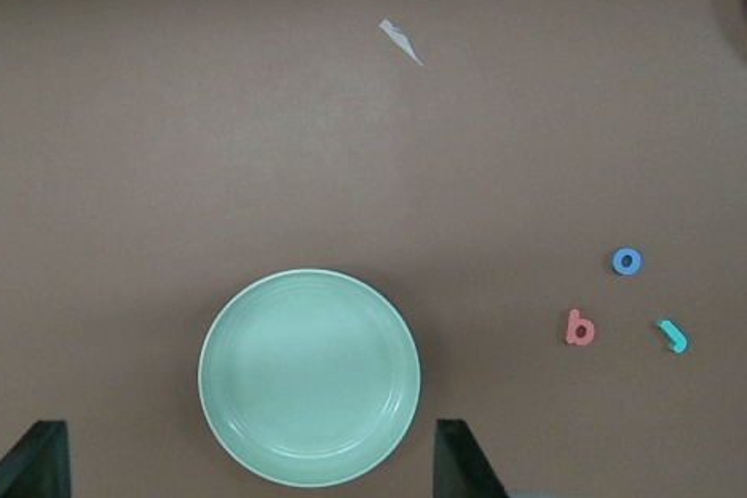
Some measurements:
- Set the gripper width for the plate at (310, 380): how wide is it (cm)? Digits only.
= 19.7
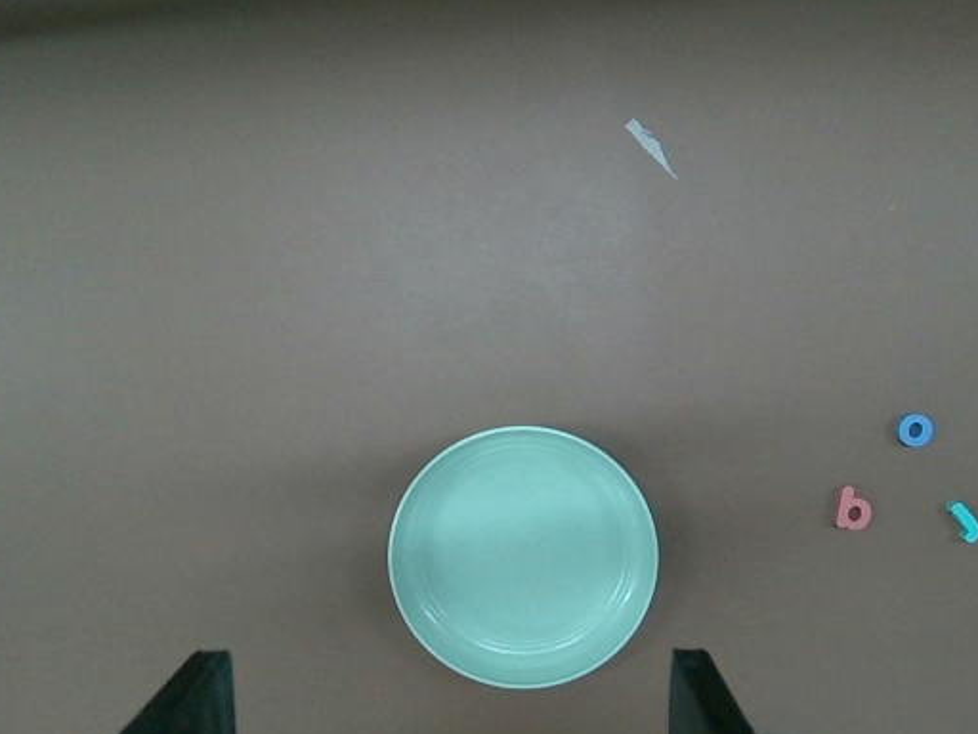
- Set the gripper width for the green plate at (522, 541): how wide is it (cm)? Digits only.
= 19.8
